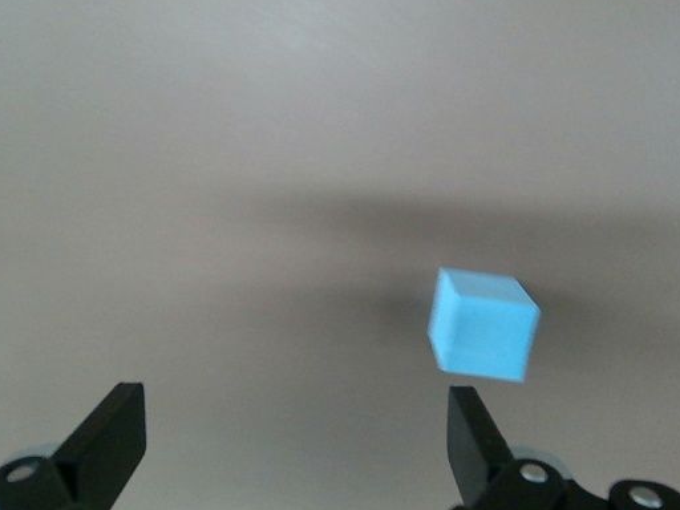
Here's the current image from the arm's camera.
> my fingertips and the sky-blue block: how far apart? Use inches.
Looks like 10.0 inches.
